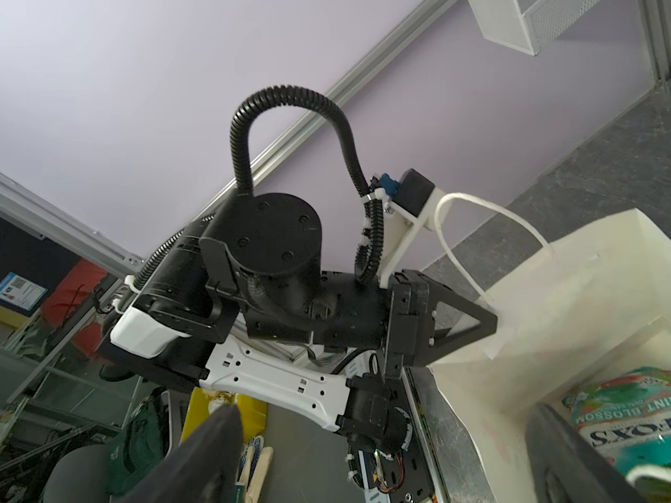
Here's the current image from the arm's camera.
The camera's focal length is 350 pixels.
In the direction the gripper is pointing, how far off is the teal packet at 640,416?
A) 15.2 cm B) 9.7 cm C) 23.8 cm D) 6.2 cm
A) 15.2 cm
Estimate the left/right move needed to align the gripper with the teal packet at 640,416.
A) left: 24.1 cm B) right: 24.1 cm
B) right: 24.1 cm
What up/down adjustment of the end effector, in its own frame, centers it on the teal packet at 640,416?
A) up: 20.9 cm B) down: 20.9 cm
B) down: 20.9 cm
